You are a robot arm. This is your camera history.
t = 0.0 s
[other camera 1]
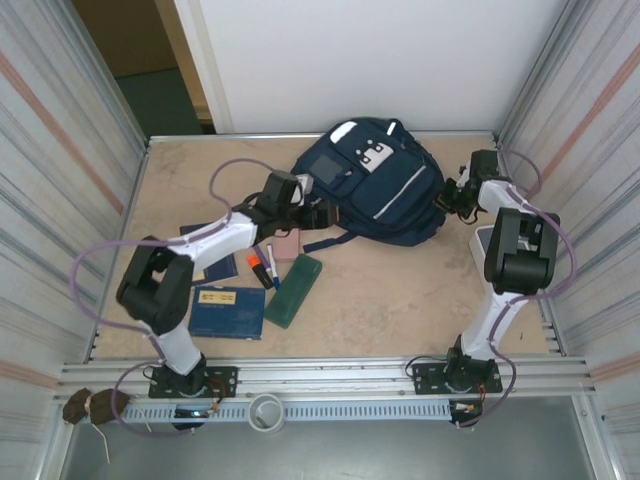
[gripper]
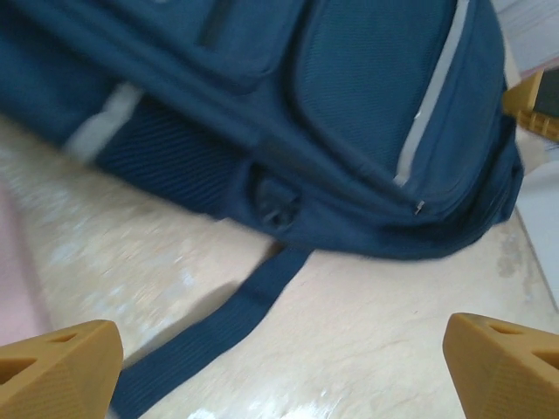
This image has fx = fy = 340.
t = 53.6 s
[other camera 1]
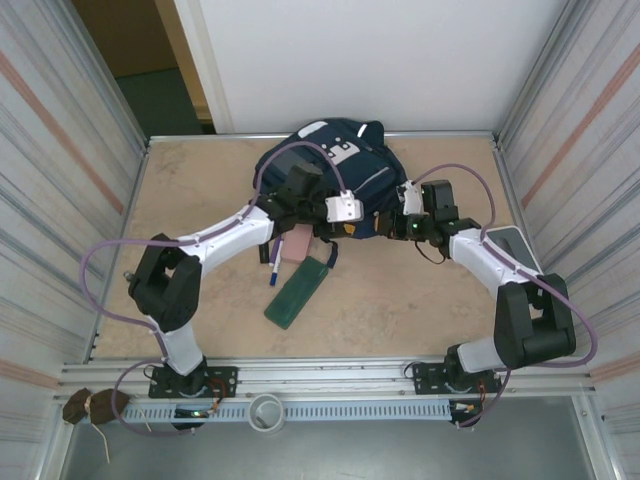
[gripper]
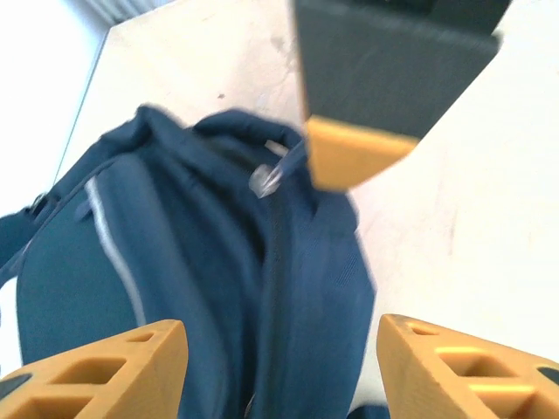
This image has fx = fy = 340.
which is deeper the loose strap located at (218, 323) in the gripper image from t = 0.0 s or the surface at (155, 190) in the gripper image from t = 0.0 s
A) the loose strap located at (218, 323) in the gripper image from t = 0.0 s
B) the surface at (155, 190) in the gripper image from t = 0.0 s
A
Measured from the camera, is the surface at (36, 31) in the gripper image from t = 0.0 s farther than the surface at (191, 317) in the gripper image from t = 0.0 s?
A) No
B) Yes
A
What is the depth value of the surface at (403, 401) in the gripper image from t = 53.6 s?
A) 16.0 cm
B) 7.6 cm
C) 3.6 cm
B
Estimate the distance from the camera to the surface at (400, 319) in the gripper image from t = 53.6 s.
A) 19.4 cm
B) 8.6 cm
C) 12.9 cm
B
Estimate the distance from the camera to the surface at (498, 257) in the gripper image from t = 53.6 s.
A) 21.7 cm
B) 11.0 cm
A
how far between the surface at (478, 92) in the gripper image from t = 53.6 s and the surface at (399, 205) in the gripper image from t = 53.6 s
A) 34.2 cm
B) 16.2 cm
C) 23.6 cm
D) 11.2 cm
D
